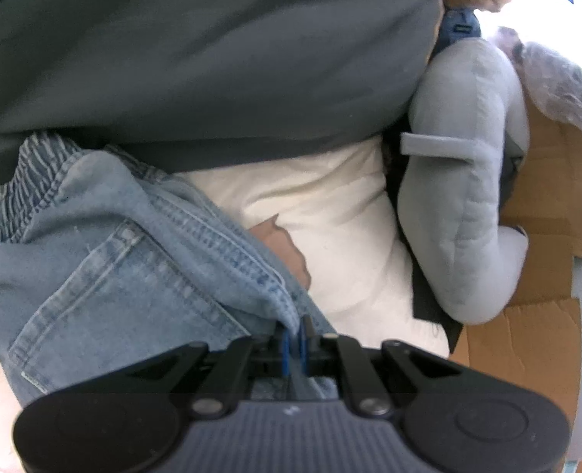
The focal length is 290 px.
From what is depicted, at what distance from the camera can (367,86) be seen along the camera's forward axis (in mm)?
150

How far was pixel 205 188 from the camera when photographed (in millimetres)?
186

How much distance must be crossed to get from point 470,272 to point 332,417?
0.188m

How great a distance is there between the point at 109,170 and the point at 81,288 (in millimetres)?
63

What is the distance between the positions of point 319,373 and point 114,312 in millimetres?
104

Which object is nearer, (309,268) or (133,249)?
(133,249)

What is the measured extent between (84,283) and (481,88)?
27.4 centimetres

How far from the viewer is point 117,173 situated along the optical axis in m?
0.123

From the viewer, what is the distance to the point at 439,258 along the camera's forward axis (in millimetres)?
198

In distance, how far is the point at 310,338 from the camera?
10.7cm

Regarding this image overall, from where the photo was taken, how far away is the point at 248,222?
0.628 ft

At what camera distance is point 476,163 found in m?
0.155

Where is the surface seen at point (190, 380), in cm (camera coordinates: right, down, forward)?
(-3.0, 4.2, 7.2)

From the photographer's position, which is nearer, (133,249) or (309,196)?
(133,249)

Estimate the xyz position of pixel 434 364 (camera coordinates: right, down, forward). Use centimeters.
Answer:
(4.4, 3.9, 7.3)

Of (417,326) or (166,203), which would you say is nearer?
(166,203)

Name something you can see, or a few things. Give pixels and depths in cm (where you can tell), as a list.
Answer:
- elastic waistband (29, 184)
- cream-white bed cover (331, 222): 21.3 cm

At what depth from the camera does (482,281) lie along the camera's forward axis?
191mm
